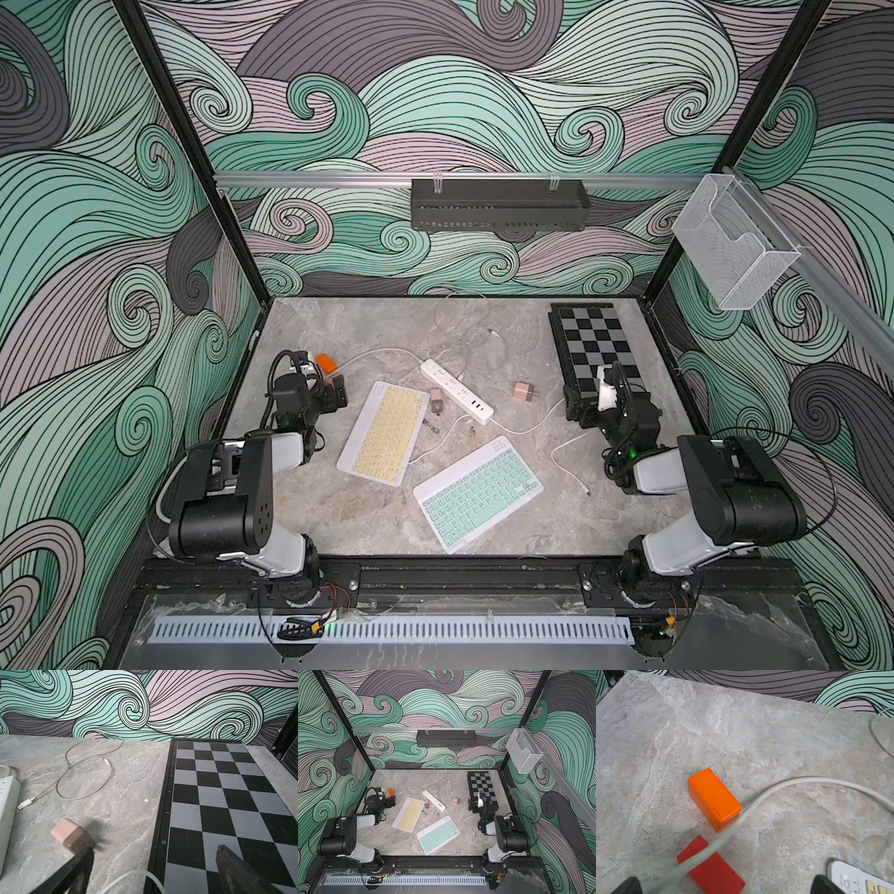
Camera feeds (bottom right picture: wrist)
- forward distance from fingertips along the gripper's pointing direction to the red block @ x=717, y=891: 3.2 cm
- planar TCP move to the red block @ x=717, y=891: 0.7 cm to the left and 5.6 cm down
